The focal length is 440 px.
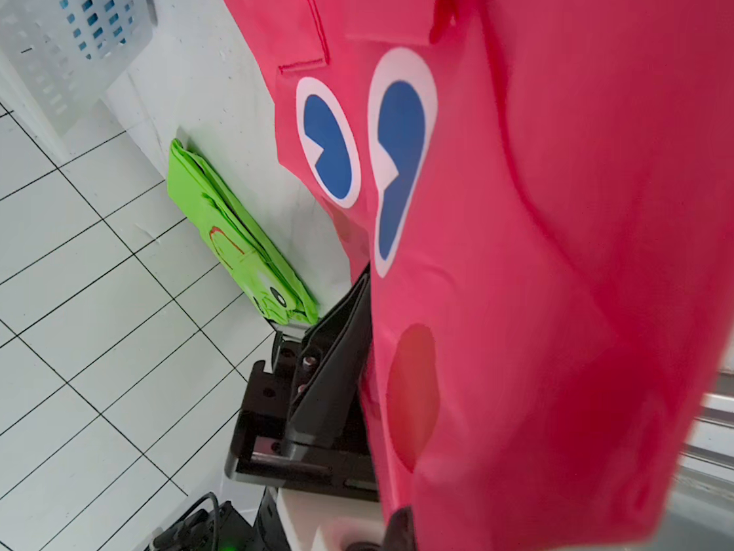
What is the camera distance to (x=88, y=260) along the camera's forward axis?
27.41 inches

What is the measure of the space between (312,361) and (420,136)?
12.2 centimetres

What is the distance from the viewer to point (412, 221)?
96 mm

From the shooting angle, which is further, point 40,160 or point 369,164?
point 40,160

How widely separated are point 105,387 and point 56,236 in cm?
20.9

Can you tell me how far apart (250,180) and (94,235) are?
1.283 ft

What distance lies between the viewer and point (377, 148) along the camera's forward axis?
0.386 feet

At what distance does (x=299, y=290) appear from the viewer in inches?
20.37

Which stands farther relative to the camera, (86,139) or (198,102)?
(86,139)

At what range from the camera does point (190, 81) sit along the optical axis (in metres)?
0.39

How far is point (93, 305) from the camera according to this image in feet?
2.29

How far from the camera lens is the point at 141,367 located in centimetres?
72.1

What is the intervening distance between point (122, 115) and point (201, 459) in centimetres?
49.3

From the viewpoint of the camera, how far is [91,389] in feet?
2.27

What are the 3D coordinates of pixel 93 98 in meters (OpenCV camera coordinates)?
(-0.201, -0.124, 0.367)

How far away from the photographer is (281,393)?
0.20m

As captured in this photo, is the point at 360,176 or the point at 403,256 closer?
the point at 403,256

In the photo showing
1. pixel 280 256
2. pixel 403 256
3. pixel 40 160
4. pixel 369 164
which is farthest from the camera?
pixel 40 160

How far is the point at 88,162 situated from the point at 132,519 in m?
0.49

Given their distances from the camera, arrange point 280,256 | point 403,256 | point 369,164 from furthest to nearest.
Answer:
point 280,256
point 369,164
point 403,256

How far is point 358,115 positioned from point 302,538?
0.12 metres

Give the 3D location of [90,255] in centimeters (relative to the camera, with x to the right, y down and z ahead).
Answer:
(-38.7, -2.6, 69.9)

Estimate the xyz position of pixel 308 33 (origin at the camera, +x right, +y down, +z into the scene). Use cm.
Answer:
(-1.8, -7.6, 15.4)
